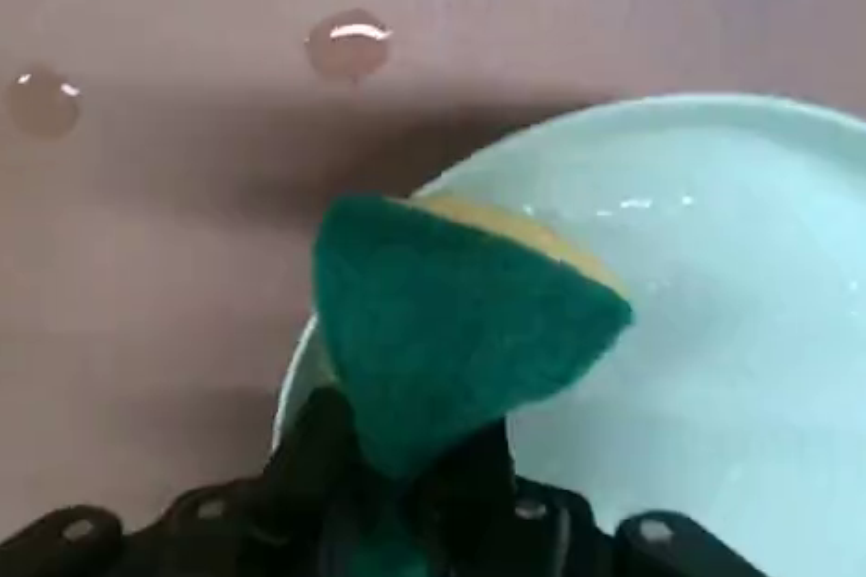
How wide is the droplet at (43,101) where the fingers would close on it?
Answer:
1.7 centimeters
Camera-to-droplet at (43,101) range?
Answer:
That's 16.8 centimeters.
How long would a straight line from the sponge at (460,312) to the droplet at (43,101) be?
Answer:
Around 11.4 centimeters.
